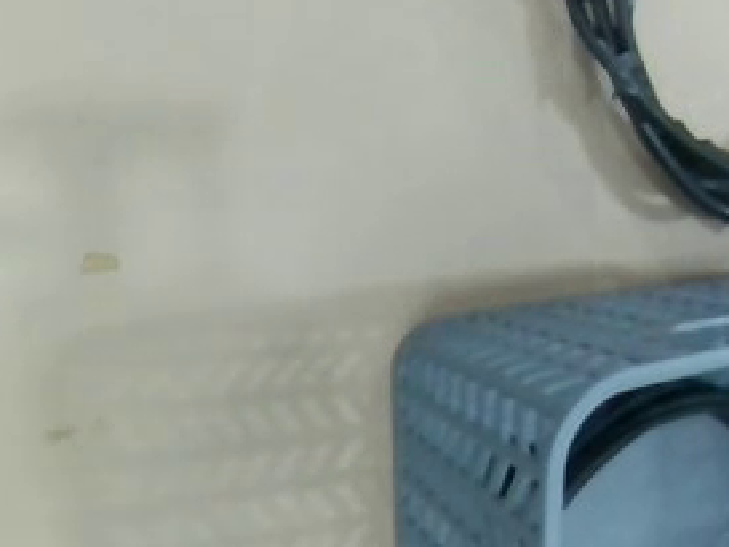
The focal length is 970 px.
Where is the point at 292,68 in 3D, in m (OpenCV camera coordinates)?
(-0.023, -0.068, 0.316)

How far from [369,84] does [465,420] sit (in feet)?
0.39

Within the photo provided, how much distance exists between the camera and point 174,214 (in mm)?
309

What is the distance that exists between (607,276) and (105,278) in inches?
7.38

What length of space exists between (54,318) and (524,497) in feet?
0.52

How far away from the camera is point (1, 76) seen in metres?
0.28

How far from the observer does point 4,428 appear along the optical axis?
29.8 centimetres

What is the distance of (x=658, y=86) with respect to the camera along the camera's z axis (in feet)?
1.20

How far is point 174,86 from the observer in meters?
0.30

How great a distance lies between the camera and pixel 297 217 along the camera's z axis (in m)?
0.32

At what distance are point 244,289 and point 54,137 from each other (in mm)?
80

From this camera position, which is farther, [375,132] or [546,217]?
[546,217]

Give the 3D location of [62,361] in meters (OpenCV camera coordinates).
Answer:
(-0.097, 0.028, 0.302)

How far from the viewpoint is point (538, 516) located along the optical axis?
23.0 cm

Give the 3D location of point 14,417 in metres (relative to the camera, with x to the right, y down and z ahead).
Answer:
(-0.113, 0.047, 0.299)

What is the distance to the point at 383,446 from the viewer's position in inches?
13.52

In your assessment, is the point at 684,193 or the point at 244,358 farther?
the point at 684,193

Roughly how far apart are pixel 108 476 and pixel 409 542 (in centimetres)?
10.8

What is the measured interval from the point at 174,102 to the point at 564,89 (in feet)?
0.47

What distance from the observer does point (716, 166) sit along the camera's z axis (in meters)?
0.35
